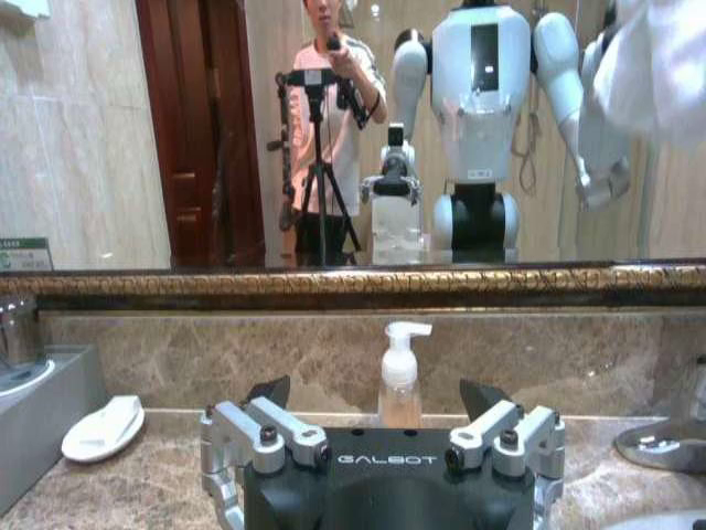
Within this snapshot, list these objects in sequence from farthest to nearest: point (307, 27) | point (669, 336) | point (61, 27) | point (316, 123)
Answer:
point (307, 27), point (316, 123), point (61, 27), point (669, 336)

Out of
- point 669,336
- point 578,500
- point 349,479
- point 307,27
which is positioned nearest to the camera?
point 349,479

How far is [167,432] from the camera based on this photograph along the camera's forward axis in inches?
19.98

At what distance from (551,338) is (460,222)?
602 mm

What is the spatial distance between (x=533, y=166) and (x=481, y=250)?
1.968 metres

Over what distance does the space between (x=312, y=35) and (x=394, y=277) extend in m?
1.527

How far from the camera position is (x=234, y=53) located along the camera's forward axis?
166.7 centimetres

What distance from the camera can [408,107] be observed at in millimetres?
1057

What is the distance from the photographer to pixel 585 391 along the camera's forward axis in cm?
47.3

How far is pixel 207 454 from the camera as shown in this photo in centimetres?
15.0

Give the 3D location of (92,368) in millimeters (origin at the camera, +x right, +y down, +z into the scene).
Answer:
(-394, 108, 530)

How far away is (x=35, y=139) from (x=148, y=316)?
0.465m

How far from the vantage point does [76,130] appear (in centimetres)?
80.7

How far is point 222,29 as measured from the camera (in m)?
1.649

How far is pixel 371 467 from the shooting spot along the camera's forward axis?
117mm

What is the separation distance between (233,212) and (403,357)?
1598 mm

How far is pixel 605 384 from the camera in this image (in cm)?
46.9

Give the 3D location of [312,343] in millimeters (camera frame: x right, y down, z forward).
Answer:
(-62, 77, 504)

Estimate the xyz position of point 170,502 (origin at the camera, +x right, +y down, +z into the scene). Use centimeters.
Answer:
(-21.4, 20.0, 41.0)

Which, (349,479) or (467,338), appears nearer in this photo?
(349,479)

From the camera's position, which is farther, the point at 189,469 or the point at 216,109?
the point at 216,109

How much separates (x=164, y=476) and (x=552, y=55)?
112.7cm

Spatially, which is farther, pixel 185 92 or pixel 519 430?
pixel 185 92
